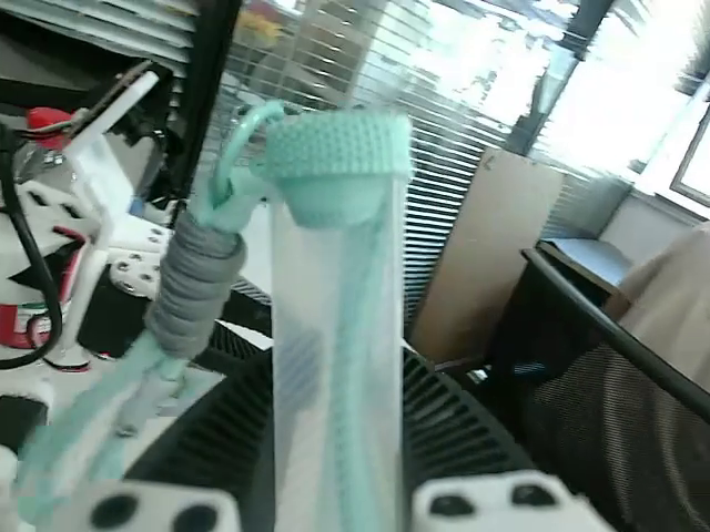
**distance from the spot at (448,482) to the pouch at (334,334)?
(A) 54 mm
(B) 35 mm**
(B) 35 mm

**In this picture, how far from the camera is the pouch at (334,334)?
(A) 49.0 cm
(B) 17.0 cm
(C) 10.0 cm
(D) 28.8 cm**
(C) 10.0 cm

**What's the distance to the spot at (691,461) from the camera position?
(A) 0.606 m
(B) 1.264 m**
(A) 0.606 m

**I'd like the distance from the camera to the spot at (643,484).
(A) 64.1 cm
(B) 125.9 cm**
(A) 64.1 cm

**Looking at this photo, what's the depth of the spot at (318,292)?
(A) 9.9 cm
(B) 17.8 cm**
(A) 9.9 cm

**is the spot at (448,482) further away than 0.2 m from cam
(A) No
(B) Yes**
(A) No

